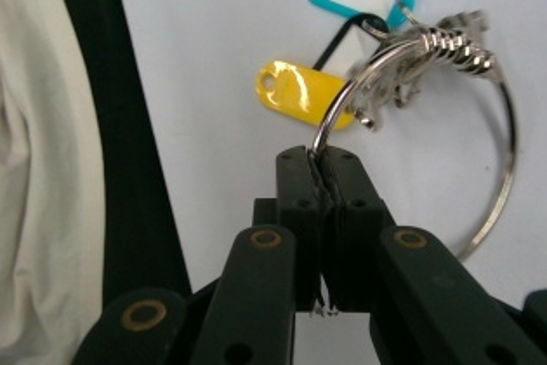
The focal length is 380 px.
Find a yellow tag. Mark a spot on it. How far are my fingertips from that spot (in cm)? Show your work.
Where the fingertips would meet: pixel (312, 178), depth ≈ 11.2 cm
Yellow tag: pixel (297, 91), depth ≈ 16.1 cm
Ahead = object depth - fingertip depth = 16.1 - 11.2 = 4.9 cm
Right of the fingertips ≈ -0.2 cm
Down from the fingertips ≈ -3.4 cm
Straight-line distance = √(ahead² + right² + down²) = √(4.9² + (-0.2)² + (-3.4)²) = 6.0 cm
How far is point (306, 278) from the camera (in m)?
0.083
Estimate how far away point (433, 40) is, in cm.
12.7
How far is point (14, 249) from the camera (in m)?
0.285
